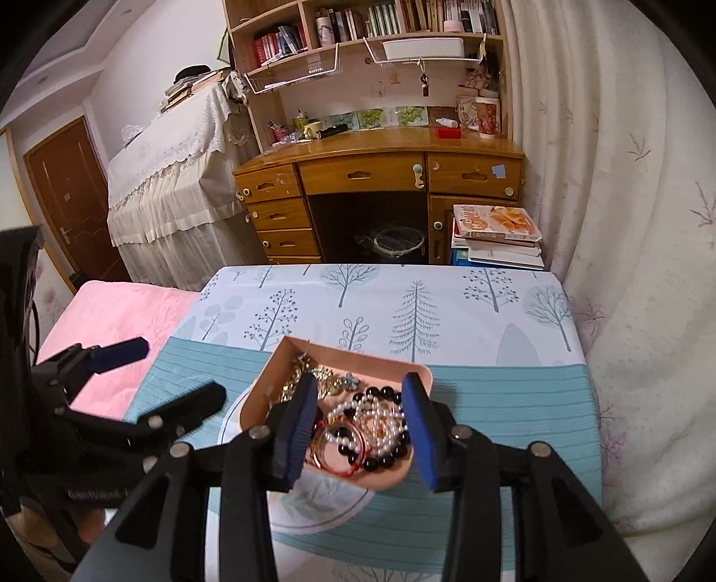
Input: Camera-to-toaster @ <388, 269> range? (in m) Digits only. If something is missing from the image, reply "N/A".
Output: N/A
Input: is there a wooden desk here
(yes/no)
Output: yes
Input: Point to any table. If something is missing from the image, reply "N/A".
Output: <447, 304>
